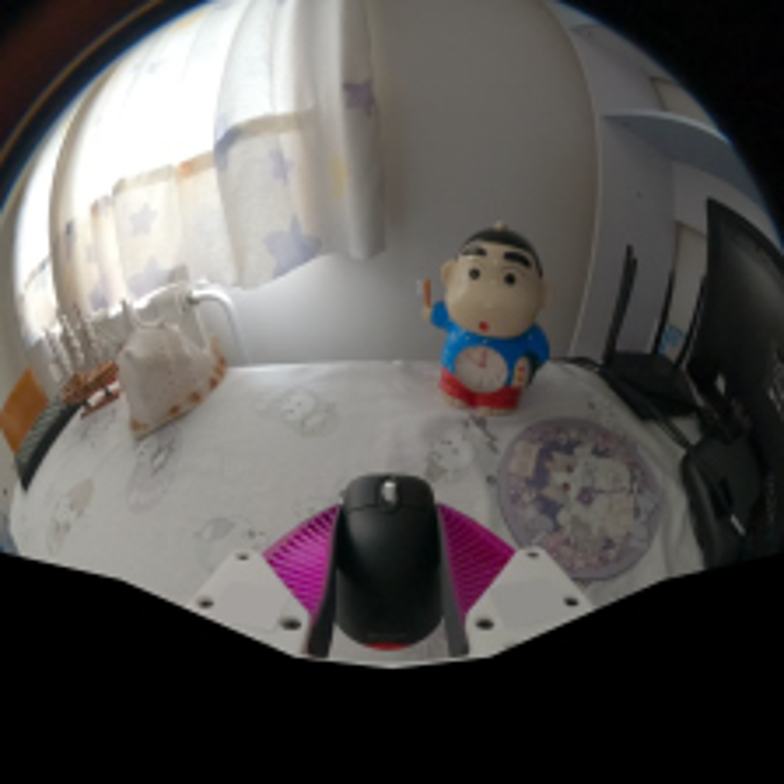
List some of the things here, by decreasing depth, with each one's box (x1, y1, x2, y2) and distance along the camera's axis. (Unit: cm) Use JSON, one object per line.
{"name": "cartoon boy figurine", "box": [424, 224, 550, 413], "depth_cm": 28.0}
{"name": "round purple floral mat", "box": [497, 420, 662, 581], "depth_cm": 27.9}

